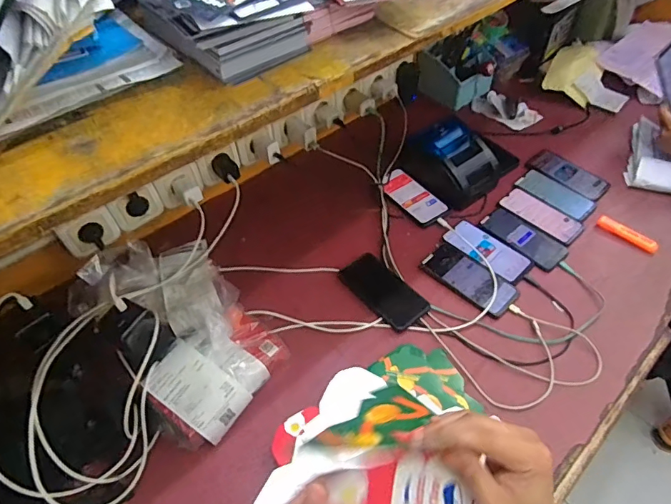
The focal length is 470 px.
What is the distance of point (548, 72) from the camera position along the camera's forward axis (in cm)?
126.0

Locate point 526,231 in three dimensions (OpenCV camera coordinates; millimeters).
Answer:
(372, -37, 876)

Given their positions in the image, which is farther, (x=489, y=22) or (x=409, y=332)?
(x=489, y=22)

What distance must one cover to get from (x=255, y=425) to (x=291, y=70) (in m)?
0.48

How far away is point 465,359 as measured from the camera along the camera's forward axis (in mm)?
716

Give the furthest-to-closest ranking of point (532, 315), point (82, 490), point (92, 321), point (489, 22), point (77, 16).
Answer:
1. point (489, 22)
2. point (532, 315)
3. point (92, 321)
4. point (82, 490)
5. point (77, 16)

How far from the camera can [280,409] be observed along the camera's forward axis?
26.96 inches

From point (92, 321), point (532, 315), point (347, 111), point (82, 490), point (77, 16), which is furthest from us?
point (347, 111)

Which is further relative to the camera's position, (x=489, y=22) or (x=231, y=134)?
(x=489, y=22)

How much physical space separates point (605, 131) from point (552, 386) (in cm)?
74.0

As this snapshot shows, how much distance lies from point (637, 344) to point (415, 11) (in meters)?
0.63

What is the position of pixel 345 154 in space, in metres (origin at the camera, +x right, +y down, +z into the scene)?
(0.025, -0.195, 0.966)

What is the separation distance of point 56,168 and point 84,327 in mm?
366

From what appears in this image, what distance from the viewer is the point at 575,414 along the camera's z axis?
0.66 meters

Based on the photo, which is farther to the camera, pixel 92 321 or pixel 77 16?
pixel 92 321

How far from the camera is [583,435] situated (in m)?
0.63

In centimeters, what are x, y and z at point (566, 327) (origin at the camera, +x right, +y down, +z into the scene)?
(38.8, 12.7, 74.3)

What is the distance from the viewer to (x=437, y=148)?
930 millimetres

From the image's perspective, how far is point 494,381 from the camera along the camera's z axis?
27.13 inches

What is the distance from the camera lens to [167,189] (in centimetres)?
85.5

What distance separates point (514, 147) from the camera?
1108 millimetres

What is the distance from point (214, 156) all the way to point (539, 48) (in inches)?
35.93

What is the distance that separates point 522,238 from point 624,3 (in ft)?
3.14
